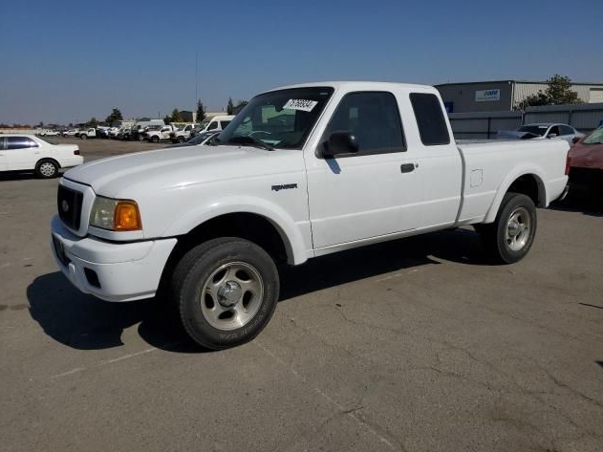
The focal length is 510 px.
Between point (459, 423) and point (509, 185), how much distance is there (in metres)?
3.64

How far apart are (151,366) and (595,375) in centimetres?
302

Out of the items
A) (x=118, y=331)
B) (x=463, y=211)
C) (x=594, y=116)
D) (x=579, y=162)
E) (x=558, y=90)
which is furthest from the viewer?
(x=558, y=90)

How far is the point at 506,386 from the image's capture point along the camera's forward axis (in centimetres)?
325

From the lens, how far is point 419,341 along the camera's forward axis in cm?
393

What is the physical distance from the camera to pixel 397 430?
9.25ft

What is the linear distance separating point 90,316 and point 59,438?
6.06 ft

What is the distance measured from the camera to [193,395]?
10.5ft

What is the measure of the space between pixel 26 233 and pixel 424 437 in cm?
746

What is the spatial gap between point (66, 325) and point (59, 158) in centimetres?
1487

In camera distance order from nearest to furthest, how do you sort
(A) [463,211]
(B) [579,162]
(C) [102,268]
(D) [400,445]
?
(D) [400,445], (C) [102,268], (A) [463,211], (B) [579,162]

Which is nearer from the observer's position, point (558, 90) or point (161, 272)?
point (161, 272)

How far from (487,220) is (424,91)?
1.60m

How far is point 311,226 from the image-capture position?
4.12 m

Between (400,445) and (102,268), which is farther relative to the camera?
(102,268)

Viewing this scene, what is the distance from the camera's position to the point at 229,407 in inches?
121

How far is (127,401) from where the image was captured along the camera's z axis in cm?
315

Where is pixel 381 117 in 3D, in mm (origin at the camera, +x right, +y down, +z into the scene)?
(729, -989, 4654)

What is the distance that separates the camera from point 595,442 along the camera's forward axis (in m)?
2.69

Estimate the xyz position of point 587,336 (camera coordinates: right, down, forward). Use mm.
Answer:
(2226, 863, 3988)

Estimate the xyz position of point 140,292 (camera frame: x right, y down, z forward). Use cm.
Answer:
(-107, 45, 343)

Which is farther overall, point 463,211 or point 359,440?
point 463,211

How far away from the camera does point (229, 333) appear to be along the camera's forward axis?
3768 mm
